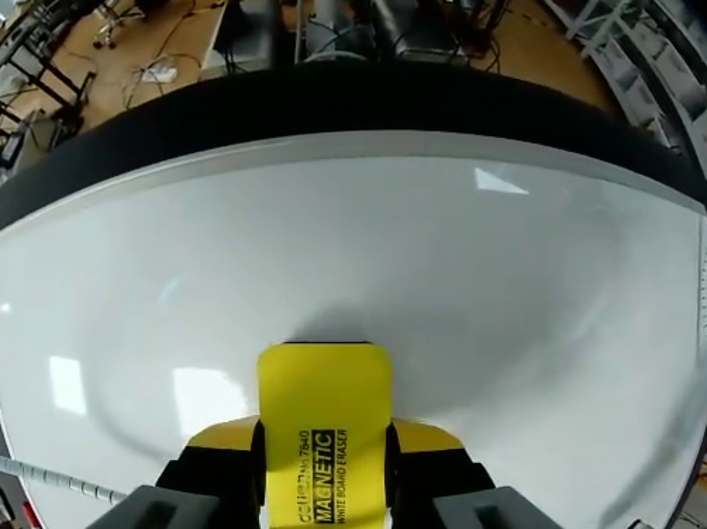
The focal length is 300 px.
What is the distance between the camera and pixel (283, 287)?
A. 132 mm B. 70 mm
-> A
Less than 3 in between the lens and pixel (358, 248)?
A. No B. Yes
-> A
